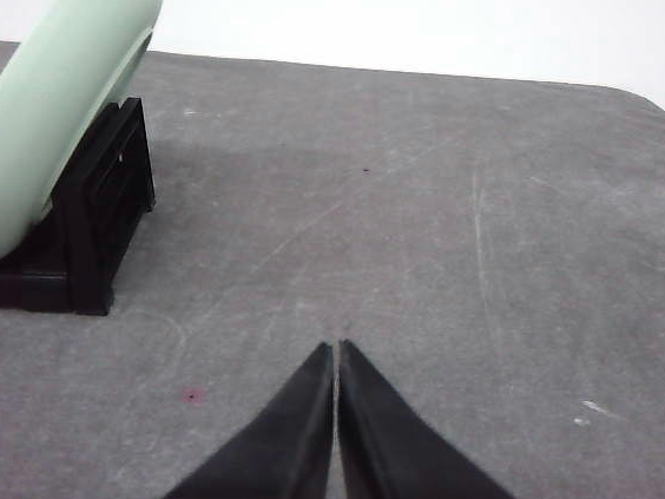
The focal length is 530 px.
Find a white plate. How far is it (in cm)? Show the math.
Position in the image: (73, 67)
Endpoints: (1, 75), (84, 131)
Apparent span = √((84 − 1)² + (131 − 75)²) = 100 px
Actual span ≈ 4.2 cm
Distance = focal length × actual span / apparent span = 530 × 4.2 / 100 = 22.3 cm
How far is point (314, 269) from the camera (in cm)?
33.7
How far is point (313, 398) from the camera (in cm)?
9.5
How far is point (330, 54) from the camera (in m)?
0.69
